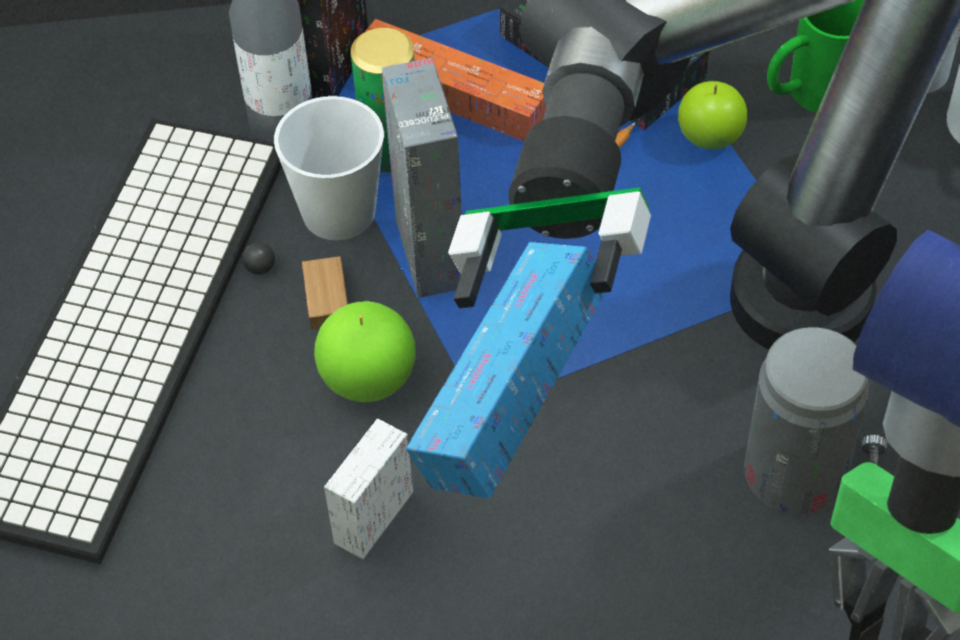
Which one is more distant from the lens: the box at (506, 371) or the keyboard at (126, 335)?
1: the box
2: the keyboard
-> 2
What is the distance between the camera and the ball at (258, 258)?
1: 1.57 m
2: 4.49 m
3: 7.59 m
4: 2.65 m
-> 1
What's the camera's distance to the point at (496, 285)?
1: 1.58 m
2: 0.85 m
3: 2.92 m
-> 1
So how far away from us is the point at (87, 401) in this picture?
1: 3.02 m
2: 1.49 m
-> 2
how far away is the keyboard at (126, 335) from the point at (81, 502)
1: 0.10 m
2: 0.16 m
3: 0.06 m
-> 2
What's the distance to the point at (416, 198) from the camera position?
1: 0.72 m
2: 1.47 m
-> 2
